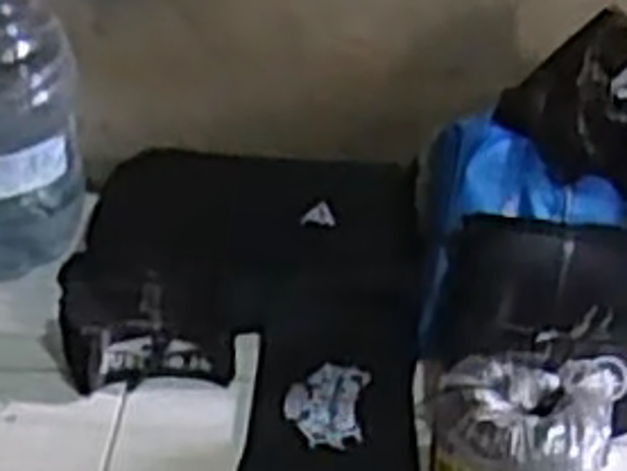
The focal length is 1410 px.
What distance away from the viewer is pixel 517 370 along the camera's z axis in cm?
145.5

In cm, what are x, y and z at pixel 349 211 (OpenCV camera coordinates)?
(4.8, -3.1, 182.0)

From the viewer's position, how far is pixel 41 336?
1.72 m

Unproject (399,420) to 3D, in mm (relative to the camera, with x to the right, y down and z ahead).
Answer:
(98, 209, 1591)

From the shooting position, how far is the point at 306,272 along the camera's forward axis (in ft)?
5.95

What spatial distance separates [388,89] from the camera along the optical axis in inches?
73.00

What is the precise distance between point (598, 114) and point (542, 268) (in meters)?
0.22

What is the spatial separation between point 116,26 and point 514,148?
521 mm

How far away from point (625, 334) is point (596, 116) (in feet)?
0.86

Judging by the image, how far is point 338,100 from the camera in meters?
1.87

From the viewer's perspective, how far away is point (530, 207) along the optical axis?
1703mm

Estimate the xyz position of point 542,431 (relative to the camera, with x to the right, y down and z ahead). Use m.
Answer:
(0.230, 0.198, 1.399)

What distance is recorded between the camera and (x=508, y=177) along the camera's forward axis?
1694 mm

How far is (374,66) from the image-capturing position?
1.84 meters

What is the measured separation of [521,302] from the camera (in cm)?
154.8
